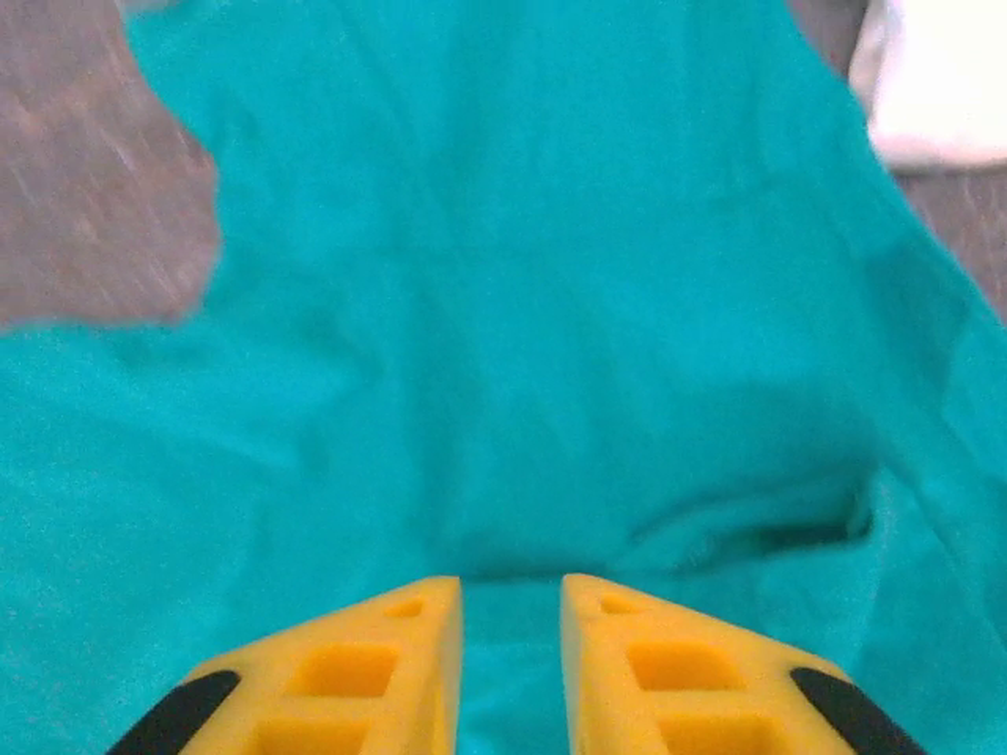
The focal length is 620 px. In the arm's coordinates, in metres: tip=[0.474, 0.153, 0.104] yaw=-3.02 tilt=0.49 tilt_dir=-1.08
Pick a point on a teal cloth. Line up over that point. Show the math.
Teal cloth: at (578, 291)
Spot straight below the gripper: (564, 502)
Error right in the image ≈ 0.004 m
Error up in the image ≈ 0.058 m
Image right, in the arm's axes = (cos(yaw), sin(yaw)) = (cos(-3.02), sin(-3.02)) = (-0.993, -0.121)
Image up, in the arm's axes = (-sin(yaw), cos(yaw)) = (0.121, -0.993)
Move = error right * image right + error up * image up = 0.004 * (-0.993, -0.121) + 0.058 * (0.121, -0.993) = (0.003, -0.058) m
New position = tip + move = (0.474, 0.153) + (0.003, -0.058) = (0.477, 0.095) m
Length of the move = sqrt(0.003^2 + (-0.058)^2) = 0.058 m
Lined up before the move (within 0.02 m)? 0.058 >= 0.02, so no
